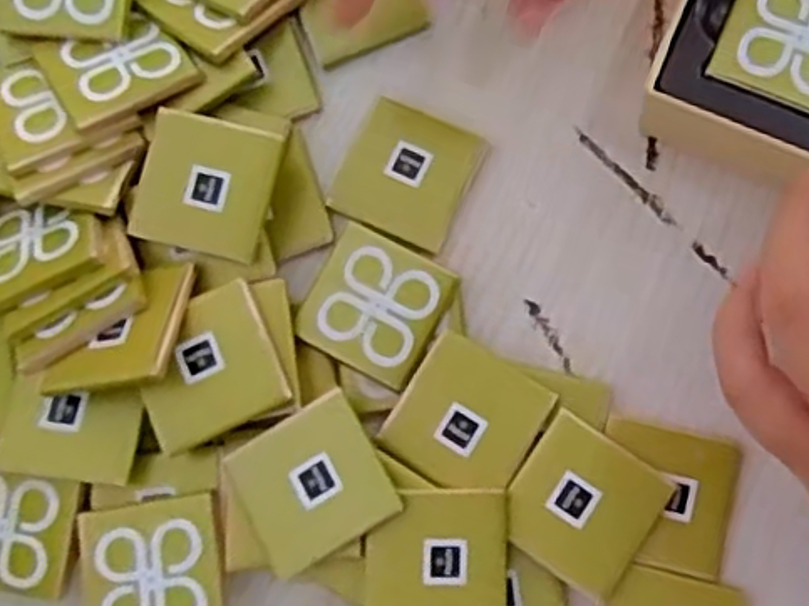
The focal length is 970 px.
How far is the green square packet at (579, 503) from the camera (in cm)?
25.5
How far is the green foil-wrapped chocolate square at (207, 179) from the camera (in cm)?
26.6
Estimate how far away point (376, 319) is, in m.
0.26
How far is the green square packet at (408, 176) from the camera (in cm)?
27.9
